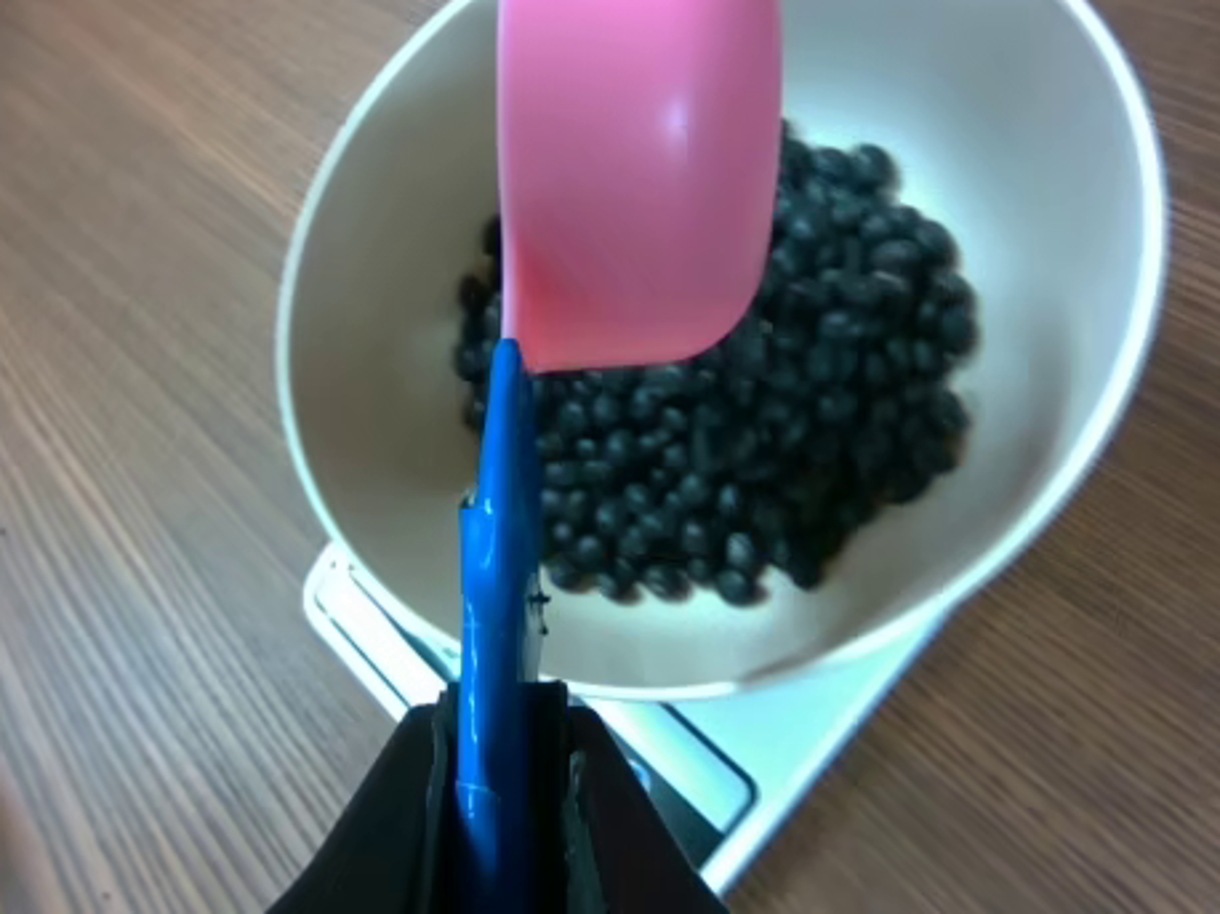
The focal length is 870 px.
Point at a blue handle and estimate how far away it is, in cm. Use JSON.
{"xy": [502, 512], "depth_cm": 8.9}
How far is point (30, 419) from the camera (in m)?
0.40
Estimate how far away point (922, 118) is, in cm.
19.3
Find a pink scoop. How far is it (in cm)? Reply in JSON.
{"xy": [637, 33], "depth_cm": 10.6}
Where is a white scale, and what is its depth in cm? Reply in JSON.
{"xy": [733, 752], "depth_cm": 20.8}
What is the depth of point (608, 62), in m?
0.11
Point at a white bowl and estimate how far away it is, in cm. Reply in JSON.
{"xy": [957, 65], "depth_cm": 17.3}
